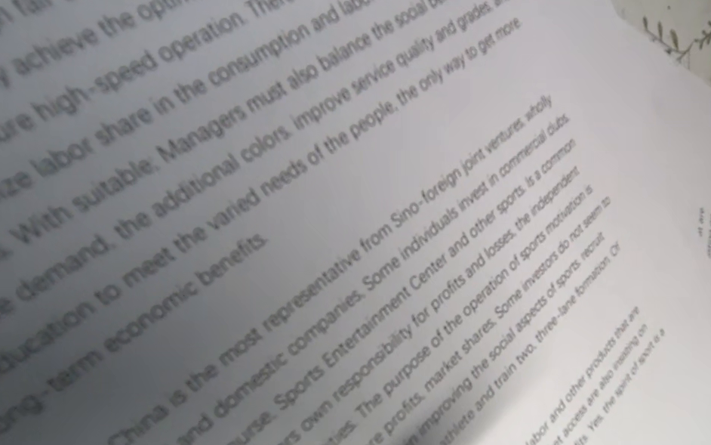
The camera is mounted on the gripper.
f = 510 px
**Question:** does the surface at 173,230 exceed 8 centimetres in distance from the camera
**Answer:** yes

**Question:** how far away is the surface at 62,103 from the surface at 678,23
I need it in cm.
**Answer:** 17.0 centimetres

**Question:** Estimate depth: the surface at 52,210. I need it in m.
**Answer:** 0.094 metres

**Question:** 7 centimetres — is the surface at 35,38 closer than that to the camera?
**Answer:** no

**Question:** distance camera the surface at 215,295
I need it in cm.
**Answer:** 10.0 centimetres

